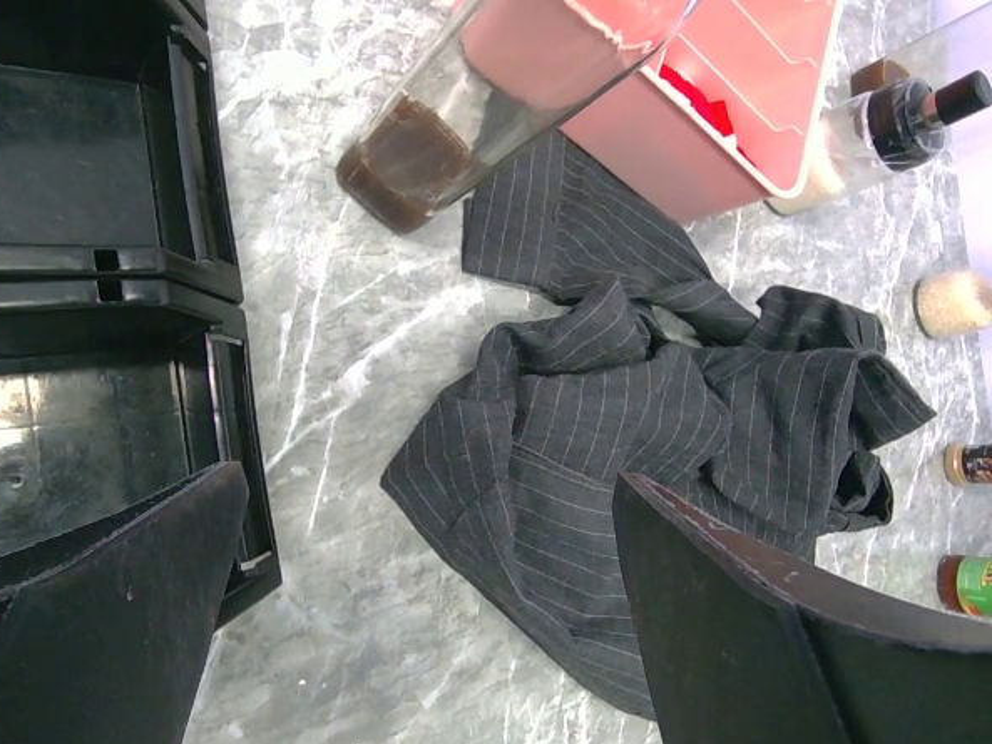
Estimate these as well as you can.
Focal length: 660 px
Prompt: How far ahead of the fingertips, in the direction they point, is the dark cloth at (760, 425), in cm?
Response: About 15.8 centimeters

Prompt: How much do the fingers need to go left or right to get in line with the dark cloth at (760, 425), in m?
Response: Right 0.185 meters

